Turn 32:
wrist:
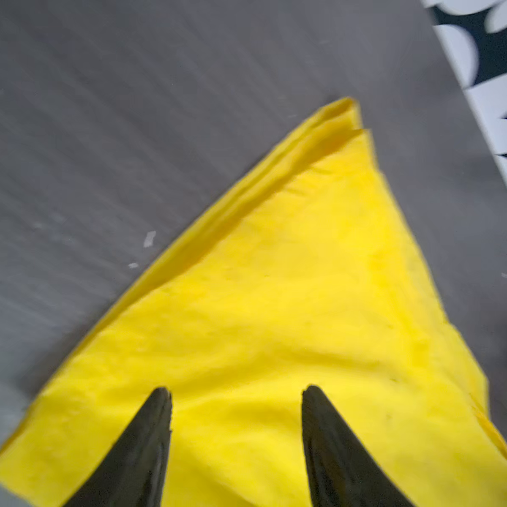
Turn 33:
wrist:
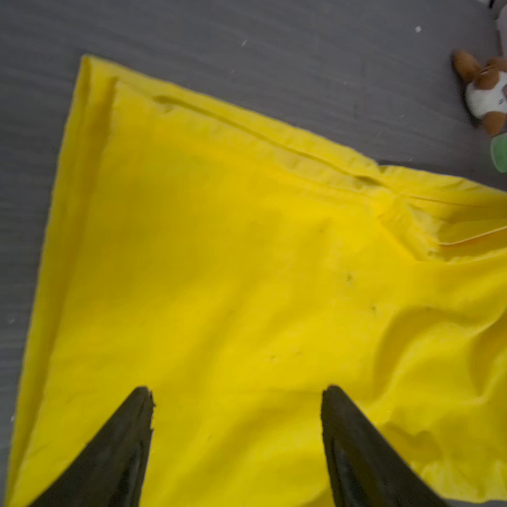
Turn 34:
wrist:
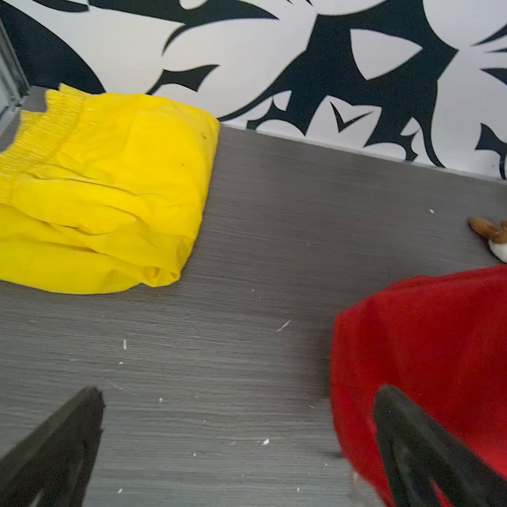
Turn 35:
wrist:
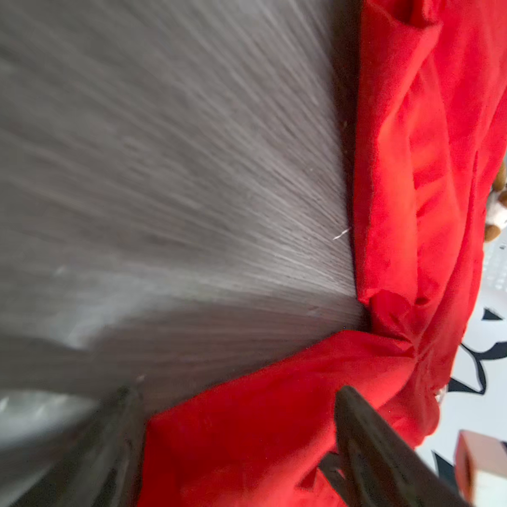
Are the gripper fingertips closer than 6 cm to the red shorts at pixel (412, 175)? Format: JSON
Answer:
{"value": false}
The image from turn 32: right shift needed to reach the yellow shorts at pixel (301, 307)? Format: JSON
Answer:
{"value": true}
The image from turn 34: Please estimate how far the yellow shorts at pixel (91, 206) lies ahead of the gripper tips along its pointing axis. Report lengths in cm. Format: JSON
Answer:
{"value_cm": 26.8}
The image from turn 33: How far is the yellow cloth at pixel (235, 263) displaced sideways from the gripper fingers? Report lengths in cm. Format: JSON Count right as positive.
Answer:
{"right_cm": 0.4}
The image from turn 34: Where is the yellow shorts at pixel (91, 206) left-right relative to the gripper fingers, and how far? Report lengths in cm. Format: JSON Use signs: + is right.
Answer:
{"right_cm": -16.7}
